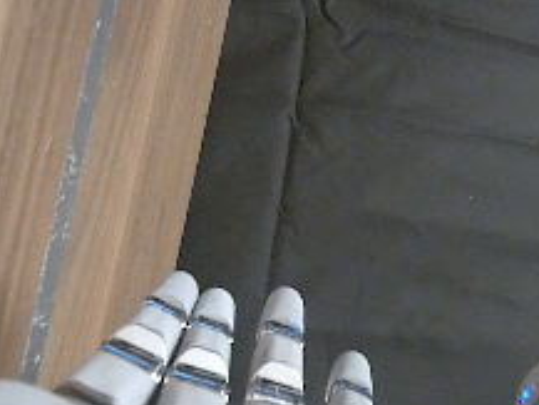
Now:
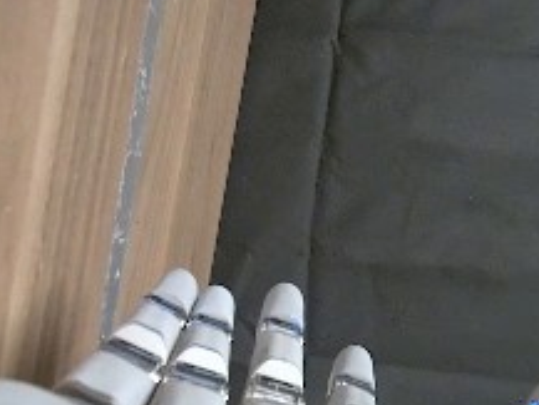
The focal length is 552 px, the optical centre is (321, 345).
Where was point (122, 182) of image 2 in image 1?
[46, 266]
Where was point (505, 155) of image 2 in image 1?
[457, 229]
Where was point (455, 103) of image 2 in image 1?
[409, 178]
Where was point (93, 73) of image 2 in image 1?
[7, 165]
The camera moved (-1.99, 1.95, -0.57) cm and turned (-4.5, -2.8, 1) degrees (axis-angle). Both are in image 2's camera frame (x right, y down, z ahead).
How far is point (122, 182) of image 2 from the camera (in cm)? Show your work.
In image 1: (46, 266)
Lens distortion: small, but non-square pixels can throw off triangulation
Depth by eye ≈ 25.5 cm
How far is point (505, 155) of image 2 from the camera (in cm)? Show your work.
In image 1: (457, 229)
Lens distortion: small, but non-square pixels can throw off triangulation
Depth by eye ≈ 54.4 cm
